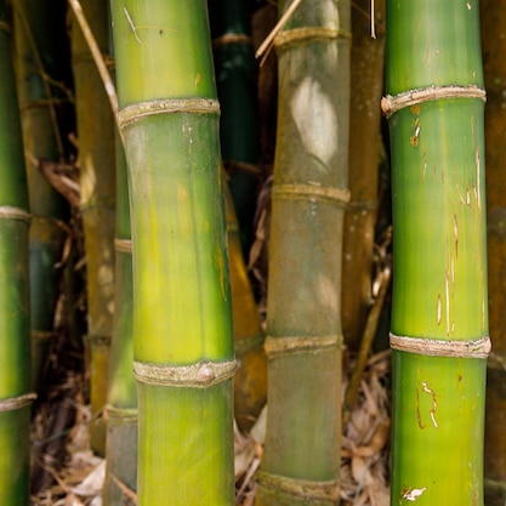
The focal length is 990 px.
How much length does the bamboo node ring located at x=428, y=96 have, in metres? 0.108 m
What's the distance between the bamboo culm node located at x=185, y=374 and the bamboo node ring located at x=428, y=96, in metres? 0.375 m
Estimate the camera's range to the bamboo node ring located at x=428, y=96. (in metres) 1.006 m
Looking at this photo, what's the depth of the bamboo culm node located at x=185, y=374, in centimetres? 99.4 cm
